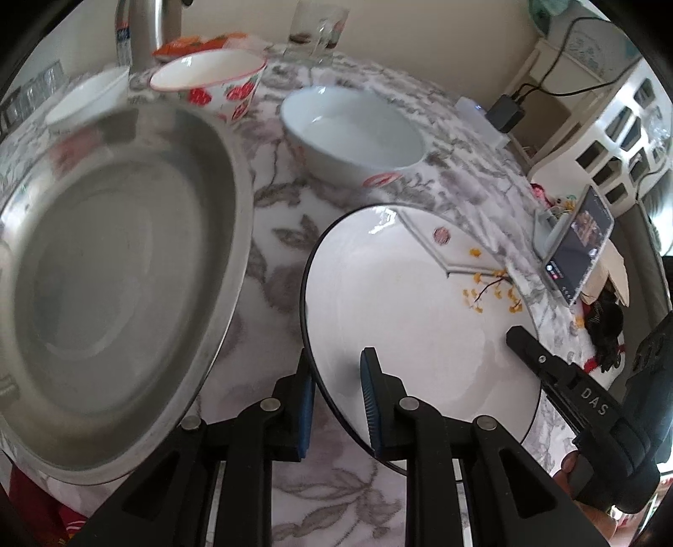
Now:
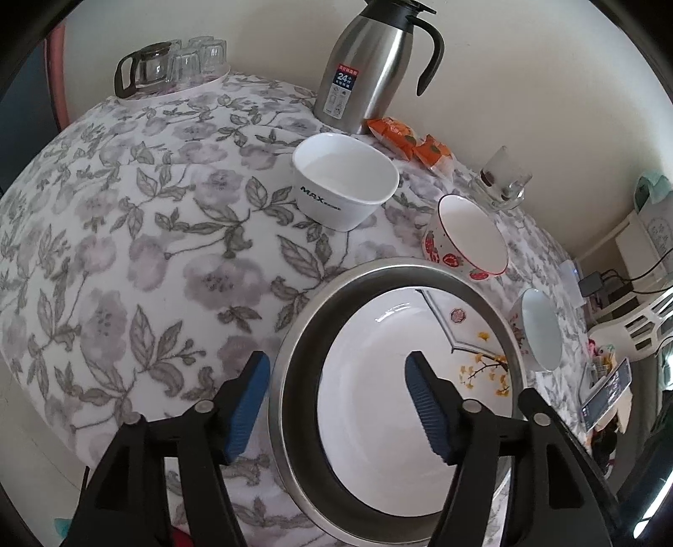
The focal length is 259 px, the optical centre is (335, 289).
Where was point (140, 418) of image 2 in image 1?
on the gripper
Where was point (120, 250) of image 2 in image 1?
out of view
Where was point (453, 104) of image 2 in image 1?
out of view
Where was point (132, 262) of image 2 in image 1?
out of view
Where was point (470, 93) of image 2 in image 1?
out of view
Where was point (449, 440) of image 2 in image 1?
on the gripper
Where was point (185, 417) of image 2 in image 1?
on the gripper
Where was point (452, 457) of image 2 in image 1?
on the gripper
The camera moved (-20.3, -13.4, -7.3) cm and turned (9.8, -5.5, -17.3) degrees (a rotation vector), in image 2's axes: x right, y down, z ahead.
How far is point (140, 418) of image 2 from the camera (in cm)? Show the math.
In image 1: it moves with the camera, so can't triangulate
Estimated depth ≈ 5.8 cm
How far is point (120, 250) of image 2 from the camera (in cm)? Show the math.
In image 1: out of view, so can't triangulate
Estimated depth ≈ 19.2 cm
